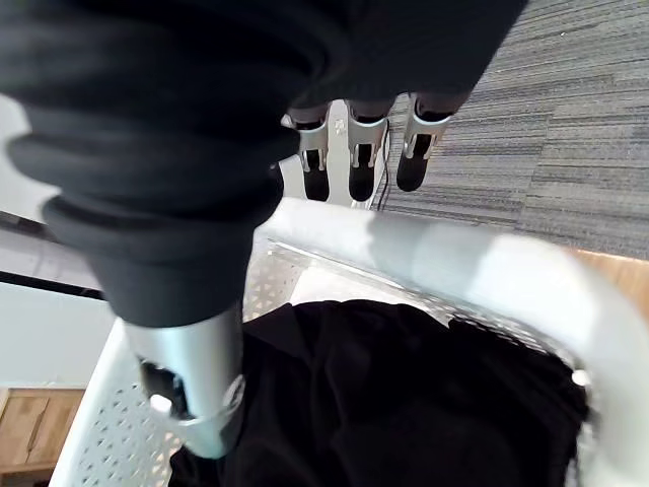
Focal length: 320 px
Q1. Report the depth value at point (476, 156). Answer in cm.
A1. 92.4 centimetres

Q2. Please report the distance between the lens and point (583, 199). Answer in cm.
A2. 71.3 centimetres

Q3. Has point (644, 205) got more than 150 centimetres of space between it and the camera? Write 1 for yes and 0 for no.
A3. 0

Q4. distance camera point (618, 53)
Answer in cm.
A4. 71.4 centimetres

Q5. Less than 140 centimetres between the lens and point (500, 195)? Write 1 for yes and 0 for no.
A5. 1

